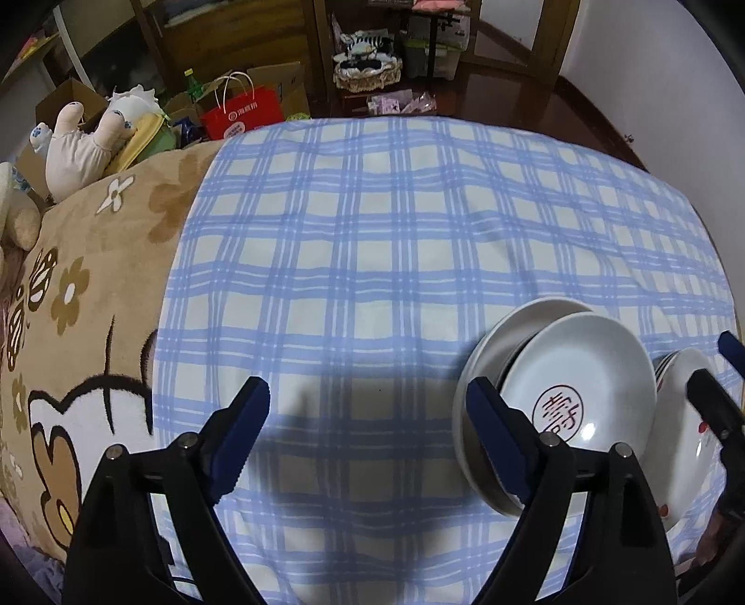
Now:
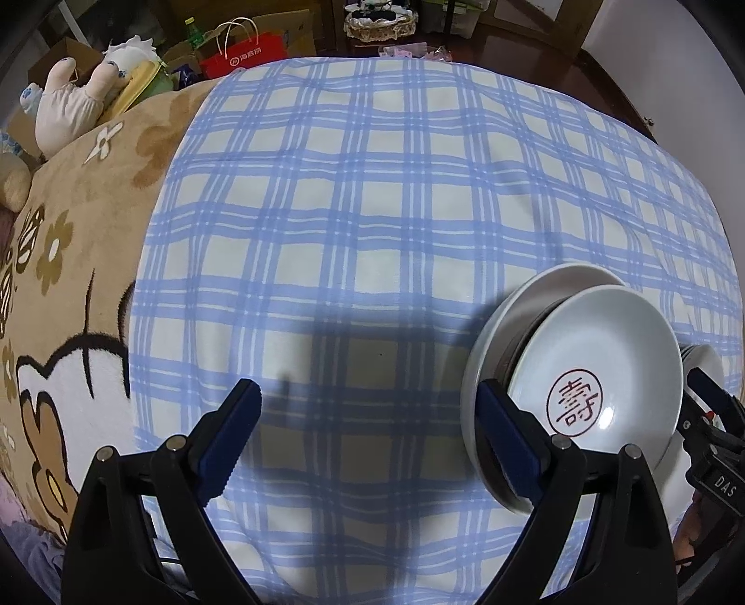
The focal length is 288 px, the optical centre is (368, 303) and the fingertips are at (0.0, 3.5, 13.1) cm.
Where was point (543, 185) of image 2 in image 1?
[516, 230]
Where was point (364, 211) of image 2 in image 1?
[359, 268]
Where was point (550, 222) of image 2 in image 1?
[524, 262]
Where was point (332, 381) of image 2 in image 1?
[339, 415]
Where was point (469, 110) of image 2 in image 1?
[448, 166]
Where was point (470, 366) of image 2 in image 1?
[457, 396]
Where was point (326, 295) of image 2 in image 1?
[330, 342]
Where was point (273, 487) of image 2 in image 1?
[290, 510]
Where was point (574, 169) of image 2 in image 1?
[547, 208]
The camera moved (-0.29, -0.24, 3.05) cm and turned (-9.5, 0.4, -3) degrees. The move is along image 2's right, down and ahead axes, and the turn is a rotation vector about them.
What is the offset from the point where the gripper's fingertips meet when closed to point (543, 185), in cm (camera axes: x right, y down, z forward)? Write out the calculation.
In image 1: (516, 230)
Lens distortion: too large to triangulate
Depth: about 18.2 cm
Right of the camera: about 13.7 cm
Down from the camera: about -9.2 cm
Offset = (right, down, depth) - fingertips = (13.7, -9.2, 18.2) - (0.0, 3.5, 13.1) = (13.7, -12.7, 5.1) cm
Between the fingers? no
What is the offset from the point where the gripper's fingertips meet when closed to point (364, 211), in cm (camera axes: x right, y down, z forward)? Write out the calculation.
In image 1: (359, 268)
Lens distortion: small
Without the rotation = (359, 268) rotated by (9.5, -0.4, 3) degrees = (360, 218)
Parallax in y = 218 - 211 = 7 px, too small to triangulate
Depth: about 19.1 cm
Right of the camera: about -0.3 cm
Down from the camera: about -6.3 cm
Offset = (right, down, depth) - fingertips = (-0.3, -6.3, 19.1) - (0.0, 3.5, 13.1) = (-0.3, -9.8, 6.0) cm
Between the fingers? no
